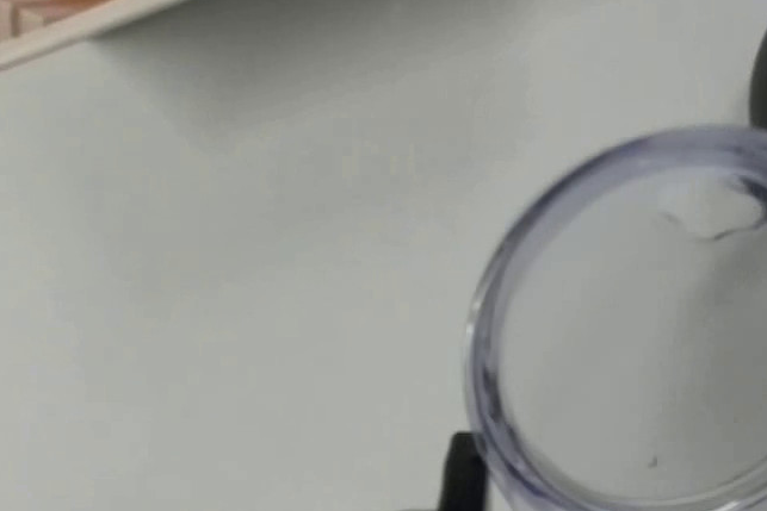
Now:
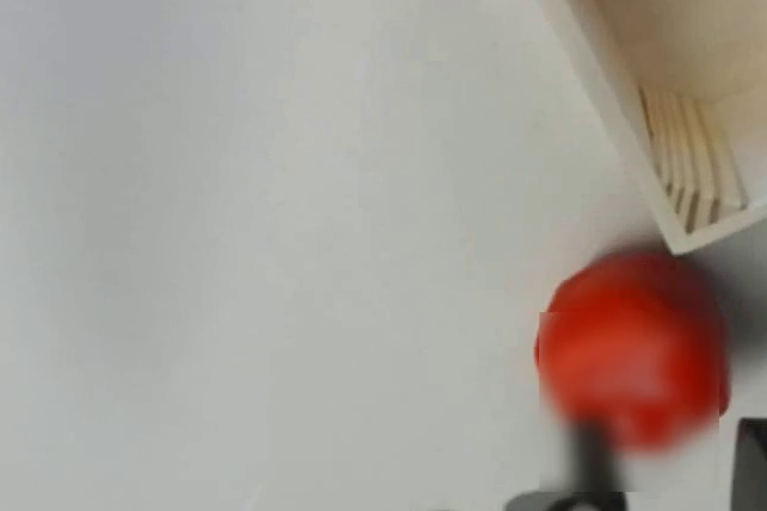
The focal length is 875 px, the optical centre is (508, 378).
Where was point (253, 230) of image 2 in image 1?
out of view
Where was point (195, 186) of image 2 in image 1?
out of view
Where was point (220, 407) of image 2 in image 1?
out of view
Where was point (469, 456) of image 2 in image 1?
out of view
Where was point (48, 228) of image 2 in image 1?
out of view
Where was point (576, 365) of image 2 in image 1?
moved
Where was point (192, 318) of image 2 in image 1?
out of view
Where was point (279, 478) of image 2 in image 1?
out of view
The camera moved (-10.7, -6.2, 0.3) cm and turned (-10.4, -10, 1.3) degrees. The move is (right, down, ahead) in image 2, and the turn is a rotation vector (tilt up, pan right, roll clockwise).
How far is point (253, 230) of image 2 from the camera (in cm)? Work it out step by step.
Same point in image 1: out of view, so can't triangulate
Estimated depth ≈ 26.6 cm
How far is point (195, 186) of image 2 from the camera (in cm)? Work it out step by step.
Same point in image 1: out of view, so can't triangulate
Estimated depth ≈ 25.8 cm
